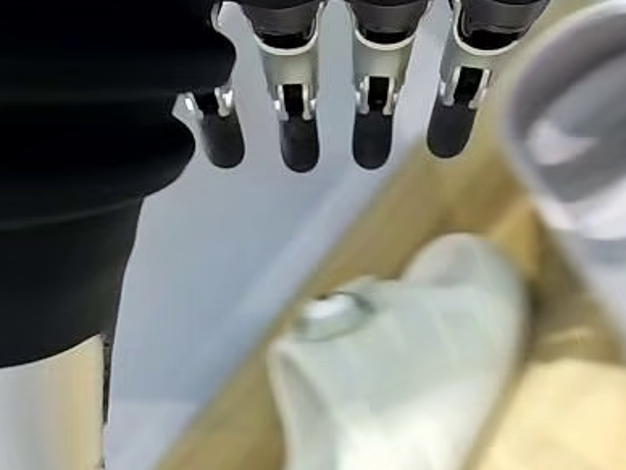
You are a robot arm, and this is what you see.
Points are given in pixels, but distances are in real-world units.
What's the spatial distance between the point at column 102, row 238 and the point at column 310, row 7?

around 8.0 cm

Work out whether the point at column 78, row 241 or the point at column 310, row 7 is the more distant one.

the point at column 310, row 7

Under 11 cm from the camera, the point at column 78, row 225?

yes

